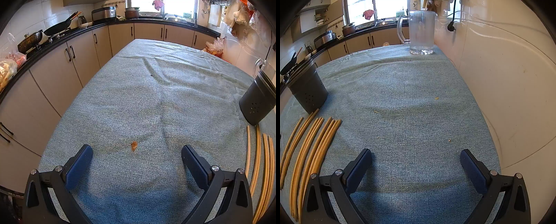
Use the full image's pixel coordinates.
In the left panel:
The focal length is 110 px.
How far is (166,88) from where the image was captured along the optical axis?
0.549 ft

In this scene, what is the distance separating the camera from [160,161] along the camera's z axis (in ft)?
0.33

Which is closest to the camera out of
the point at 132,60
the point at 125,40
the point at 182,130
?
the point at 182,130

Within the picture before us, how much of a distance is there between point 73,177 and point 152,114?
0.11 meters

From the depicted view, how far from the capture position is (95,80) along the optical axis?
0.18m

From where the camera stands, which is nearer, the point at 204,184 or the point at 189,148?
the point at 204,184

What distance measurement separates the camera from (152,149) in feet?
0.35

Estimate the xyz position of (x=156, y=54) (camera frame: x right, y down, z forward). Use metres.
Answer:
(0.053, -0.166, 0.256)

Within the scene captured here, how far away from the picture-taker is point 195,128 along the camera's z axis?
12.3 centimetres

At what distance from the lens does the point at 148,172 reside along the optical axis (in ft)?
0.31

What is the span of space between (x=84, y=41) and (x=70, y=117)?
1026 millimetres

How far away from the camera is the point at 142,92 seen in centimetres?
15.9

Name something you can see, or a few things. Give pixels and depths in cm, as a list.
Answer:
- small orange crumb [134,145]: 11.1 cm

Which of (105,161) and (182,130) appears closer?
(105,161)

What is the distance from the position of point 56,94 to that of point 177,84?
84.3 centimetres

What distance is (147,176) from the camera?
9.1 centimetres

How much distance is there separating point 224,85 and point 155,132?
8.90 inches

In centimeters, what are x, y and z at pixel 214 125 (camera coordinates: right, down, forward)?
(11.3, 1.6, 12.4)
